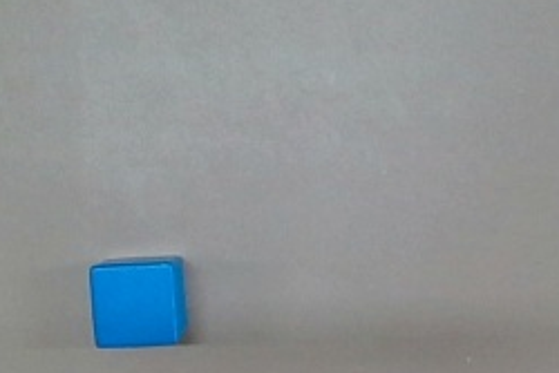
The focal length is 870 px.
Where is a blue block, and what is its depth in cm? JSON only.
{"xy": [137, 295], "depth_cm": 51.1}
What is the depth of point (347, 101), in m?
0.538
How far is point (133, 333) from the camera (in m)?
0.514
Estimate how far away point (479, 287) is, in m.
0.555
